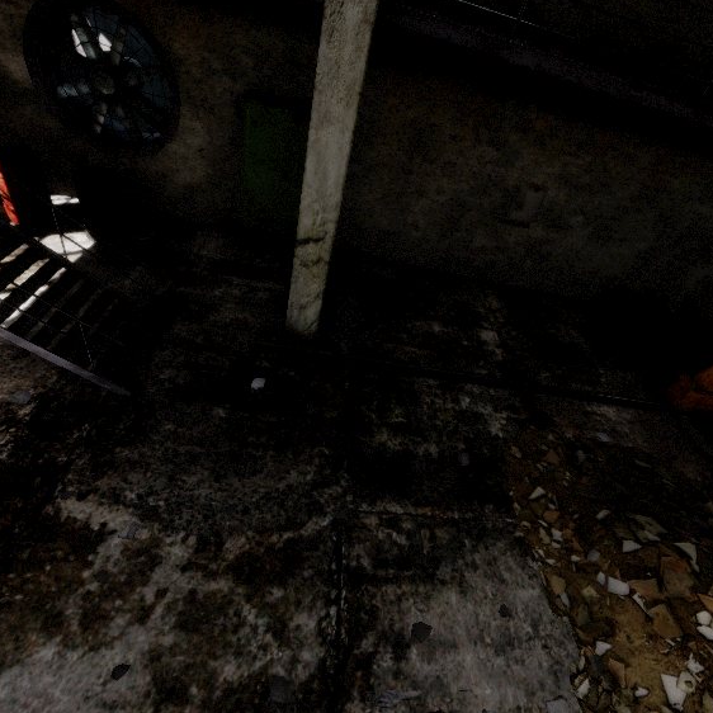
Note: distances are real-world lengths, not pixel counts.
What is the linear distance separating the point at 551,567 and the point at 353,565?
2130mm

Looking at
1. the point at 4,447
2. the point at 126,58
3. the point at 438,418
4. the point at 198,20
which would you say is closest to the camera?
the point at 4,447

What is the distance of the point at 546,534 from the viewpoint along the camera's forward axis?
451 centimetres

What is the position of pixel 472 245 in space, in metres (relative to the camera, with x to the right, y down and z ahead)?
(2.45, -2.33, 8.32)

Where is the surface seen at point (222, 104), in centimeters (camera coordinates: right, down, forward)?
(-217, -414, 671)

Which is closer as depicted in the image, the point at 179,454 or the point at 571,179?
the point at 179,454

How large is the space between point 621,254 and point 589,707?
8113 millimetres

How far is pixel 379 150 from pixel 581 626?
7276mm

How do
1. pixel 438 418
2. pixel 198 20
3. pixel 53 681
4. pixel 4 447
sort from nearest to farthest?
pixel 53 681, pixel 4 447, pixel 438 418, pixel 198 20

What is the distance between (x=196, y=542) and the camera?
12.4 feet

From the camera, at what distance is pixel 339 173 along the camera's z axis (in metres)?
4.53

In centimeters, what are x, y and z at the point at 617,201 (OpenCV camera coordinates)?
(512, -305, 765)

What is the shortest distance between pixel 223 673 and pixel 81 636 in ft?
3.57

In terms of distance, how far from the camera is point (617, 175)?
7333 millimetres

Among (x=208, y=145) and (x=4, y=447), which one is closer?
(x=4, y=447)

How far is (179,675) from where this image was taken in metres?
3.10

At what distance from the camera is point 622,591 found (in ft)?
12.7

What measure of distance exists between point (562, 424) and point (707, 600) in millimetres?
2608

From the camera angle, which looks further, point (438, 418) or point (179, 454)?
point (438, 418)

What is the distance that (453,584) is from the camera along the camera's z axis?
3939 millimetres

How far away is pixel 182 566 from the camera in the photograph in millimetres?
3625

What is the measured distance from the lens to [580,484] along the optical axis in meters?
4.95

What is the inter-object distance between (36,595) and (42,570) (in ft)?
0.62
